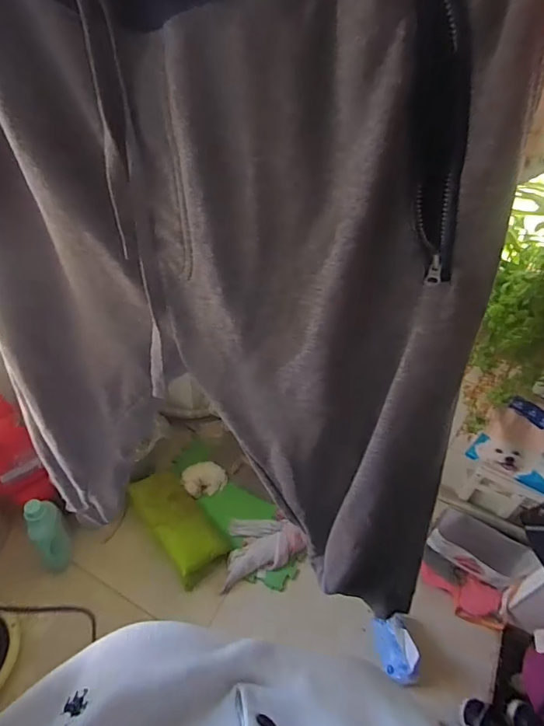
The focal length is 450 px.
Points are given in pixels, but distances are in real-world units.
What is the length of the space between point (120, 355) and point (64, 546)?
1.22m

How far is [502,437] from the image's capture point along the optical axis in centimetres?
109.0

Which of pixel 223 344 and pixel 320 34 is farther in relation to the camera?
pixel 223 344

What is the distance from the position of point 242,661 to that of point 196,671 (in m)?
0.03

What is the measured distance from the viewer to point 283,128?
25.1 centimetres

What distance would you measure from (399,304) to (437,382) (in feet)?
0.23

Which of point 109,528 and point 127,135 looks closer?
point 127,135

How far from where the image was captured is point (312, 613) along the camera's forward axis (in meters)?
1.45

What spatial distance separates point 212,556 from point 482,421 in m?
0.94

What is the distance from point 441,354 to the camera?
31.3cm

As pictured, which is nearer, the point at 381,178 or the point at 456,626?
the point at 381,178

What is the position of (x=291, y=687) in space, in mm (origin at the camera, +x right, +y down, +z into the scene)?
(13, 209, 290)

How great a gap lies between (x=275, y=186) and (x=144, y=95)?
9.3 cm

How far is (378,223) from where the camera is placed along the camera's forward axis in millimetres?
267

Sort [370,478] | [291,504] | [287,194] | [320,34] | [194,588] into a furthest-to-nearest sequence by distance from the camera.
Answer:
[194,588] → [291,504] → [370,478] → [287,194] → [320,34]

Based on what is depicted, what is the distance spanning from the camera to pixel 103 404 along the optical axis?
19.70 inches

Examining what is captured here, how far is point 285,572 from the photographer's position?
150.5 centimetres

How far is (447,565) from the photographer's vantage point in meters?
1.55

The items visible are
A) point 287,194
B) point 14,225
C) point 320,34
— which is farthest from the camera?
point 14,225

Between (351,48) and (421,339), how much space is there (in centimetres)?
17.5

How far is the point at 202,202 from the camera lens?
0.951 ft

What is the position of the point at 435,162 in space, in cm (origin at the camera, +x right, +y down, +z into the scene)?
(8.9, -10.8, 24.4)

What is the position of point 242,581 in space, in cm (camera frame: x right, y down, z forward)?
(-9.8, 71.7, 147.8)
